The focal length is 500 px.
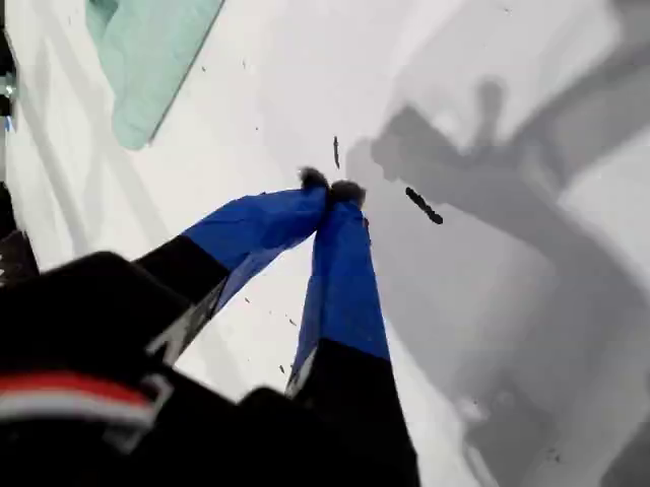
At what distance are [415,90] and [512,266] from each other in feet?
0.201

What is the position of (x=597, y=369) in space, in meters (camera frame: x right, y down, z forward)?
(0.075, 0.035, 0.138)

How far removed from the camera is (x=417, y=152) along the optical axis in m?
0.161

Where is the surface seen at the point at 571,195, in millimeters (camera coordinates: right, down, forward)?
(65, -13, 130)

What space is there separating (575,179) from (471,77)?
0.131 ft

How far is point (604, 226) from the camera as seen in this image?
12.7cm

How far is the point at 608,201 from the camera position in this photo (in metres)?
0.124

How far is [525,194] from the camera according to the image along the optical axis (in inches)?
5.46

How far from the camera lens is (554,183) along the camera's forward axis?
132 millimetres

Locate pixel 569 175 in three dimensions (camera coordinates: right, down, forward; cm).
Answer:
(6.3, -1.8, 12.8)

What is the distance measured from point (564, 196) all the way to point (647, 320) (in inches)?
1.44

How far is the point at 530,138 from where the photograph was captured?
134mm

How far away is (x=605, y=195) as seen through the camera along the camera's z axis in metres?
0.125

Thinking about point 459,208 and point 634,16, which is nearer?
point 634,16

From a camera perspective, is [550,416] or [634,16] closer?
[634,16]

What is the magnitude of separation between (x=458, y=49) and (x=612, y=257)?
0.069 meters

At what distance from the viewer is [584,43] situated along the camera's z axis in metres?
0.119

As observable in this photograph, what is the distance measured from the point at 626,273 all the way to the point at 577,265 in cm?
1.2

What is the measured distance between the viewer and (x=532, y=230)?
0.140 metres

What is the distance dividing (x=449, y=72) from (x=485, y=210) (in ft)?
0.137
